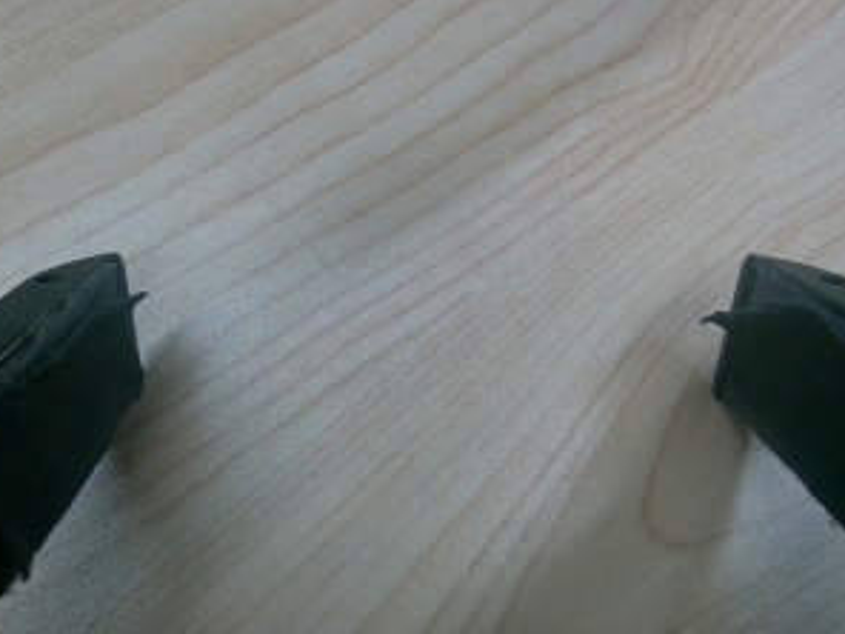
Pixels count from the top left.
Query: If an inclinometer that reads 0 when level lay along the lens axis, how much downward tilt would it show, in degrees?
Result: 70
